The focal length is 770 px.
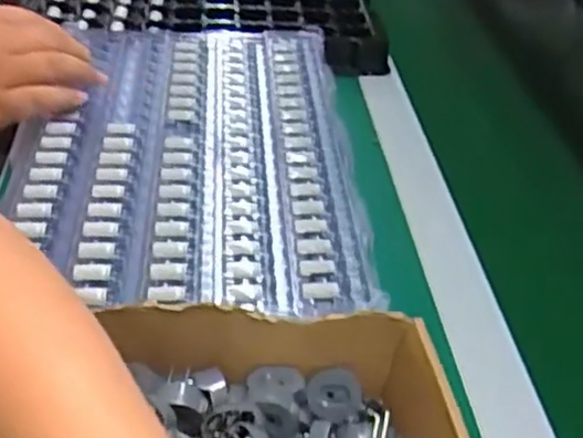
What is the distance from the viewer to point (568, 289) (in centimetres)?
143.6

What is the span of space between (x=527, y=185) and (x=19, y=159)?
3.459 feet

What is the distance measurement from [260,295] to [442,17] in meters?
0.748

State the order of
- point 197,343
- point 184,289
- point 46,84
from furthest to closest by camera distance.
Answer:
1. point 46,84
2. point 184,289
3. point 197,343

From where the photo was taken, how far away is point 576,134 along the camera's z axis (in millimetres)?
1551

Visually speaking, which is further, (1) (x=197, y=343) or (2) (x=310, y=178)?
(2) (x=310, y=178)

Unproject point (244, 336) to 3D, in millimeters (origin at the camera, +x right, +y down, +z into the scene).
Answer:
(-24, 59, 389)

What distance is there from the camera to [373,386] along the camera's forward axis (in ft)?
1.300

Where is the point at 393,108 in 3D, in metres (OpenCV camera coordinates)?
(0.103, -0.111, 0.771)

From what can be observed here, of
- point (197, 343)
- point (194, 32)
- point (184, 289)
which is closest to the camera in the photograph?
point (197, 343)

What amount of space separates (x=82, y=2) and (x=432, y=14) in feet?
1.657

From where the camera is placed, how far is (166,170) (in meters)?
0.526

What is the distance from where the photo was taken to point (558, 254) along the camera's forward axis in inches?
56.51

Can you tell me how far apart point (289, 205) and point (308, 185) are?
0.102ft

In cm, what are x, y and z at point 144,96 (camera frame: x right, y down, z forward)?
(-11.8, -9.8, 61.6)

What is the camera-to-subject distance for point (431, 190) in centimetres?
80.6

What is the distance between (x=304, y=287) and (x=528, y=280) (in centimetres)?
110.8

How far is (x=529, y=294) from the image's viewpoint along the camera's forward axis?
1.459 meters

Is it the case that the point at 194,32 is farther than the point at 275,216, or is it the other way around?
the point at 194,32

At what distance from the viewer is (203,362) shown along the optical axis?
396 millimetres

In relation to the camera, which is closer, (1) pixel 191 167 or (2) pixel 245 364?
(2) pixel 245 364

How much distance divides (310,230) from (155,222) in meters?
0.097

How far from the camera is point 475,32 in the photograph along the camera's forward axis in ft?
3.777
